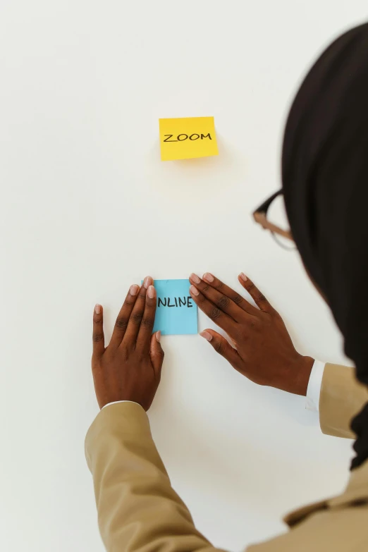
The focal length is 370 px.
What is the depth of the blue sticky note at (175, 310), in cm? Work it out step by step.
Opposite edges: (174, 279), (174, 335)
True size ≈ 11.4 cm
Apparent size = 335 - 279 = 56 px
Distance = focal length · true size / apparent size = 370 · 11.4 / 56 = 75.3 cm
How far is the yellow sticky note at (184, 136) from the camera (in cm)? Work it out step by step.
Opposite edges: (159, 138), (216, 138)
True size ≈ 11.7 cm
Apparent size = 216 - 159 = 57 px
Distance = focal length · true size / apparent size = 370 · 11.7 / 57 = 75.9 cm
